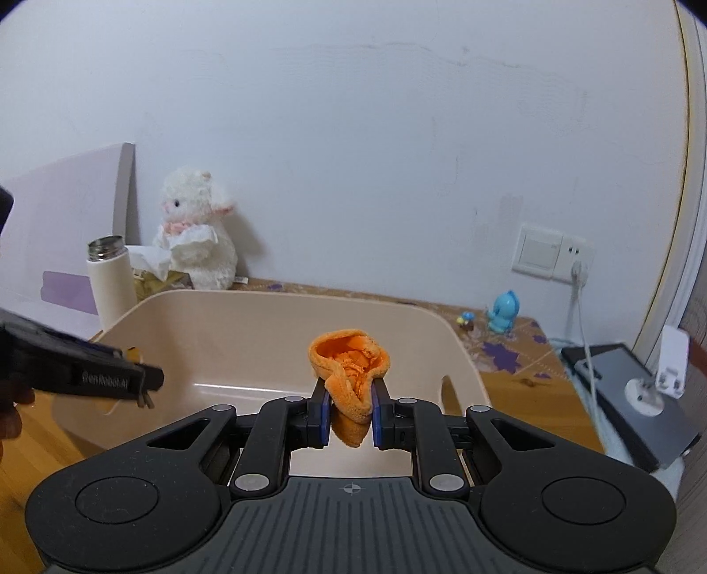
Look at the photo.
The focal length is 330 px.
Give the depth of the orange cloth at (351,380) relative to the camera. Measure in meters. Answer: 0.133 meters
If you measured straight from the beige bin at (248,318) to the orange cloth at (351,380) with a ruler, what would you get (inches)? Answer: 8.5 inches
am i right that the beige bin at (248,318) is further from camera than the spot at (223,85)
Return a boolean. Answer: False
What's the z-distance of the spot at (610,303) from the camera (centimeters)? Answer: 55.2 centimeters
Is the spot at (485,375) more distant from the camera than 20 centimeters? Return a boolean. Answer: True
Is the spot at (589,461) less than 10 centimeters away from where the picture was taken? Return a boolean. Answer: True
